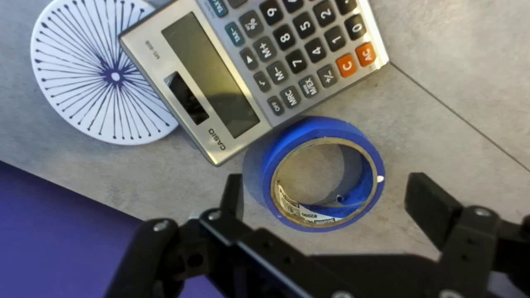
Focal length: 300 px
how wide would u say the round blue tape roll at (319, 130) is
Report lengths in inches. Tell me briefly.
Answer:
The round blue tape roll at (319, 130) measures 3.5 inches across.
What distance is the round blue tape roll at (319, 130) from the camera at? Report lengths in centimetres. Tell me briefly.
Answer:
The round blue tape roll at (319, 130) is at a depth of 20.7 centimetres.
